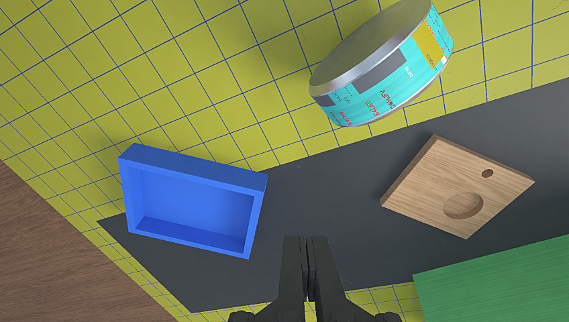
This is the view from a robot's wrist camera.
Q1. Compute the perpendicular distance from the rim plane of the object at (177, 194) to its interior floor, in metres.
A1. 0.021 m.

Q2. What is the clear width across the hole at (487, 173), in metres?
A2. 0.010 m.

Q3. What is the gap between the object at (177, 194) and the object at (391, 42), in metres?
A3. 0.103 m.

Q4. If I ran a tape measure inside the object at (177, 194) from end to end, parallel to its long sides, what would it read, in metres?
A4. 0.125 m.

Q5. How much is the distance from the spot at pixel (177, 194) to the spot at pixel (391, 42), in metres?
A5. 0.261 m.

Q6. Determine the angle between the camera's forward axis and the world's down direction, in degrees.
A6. 34 deg.

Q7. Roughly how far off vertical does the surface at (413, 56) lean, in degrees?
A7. 64 deg.

